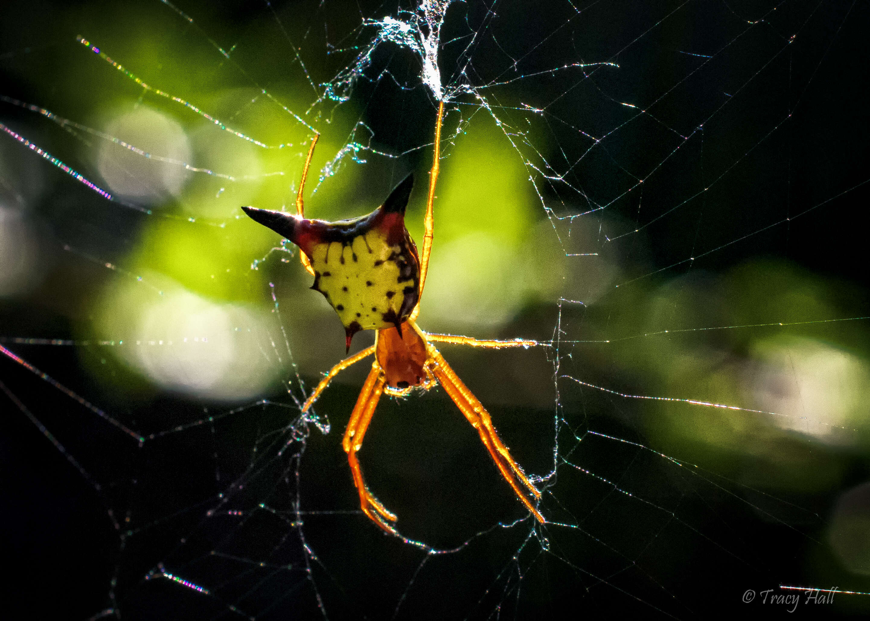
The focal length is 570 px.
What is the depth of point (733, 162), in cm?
3.1
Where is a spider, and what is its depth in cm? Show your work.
Position in the image: (391, 310)
Edges: (315, 136), (541, 522)
Size in pixels = √((541 - 315)² + (522 - 136)²) = 447 px
Actual size ≈ 1.8 cm
Distance = focal length · actual size / size in pixels = 570 · 1.8 / 447 = 2.3 cm
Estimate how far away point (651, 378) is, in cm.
3.2
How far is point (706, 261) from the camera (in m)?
0.032
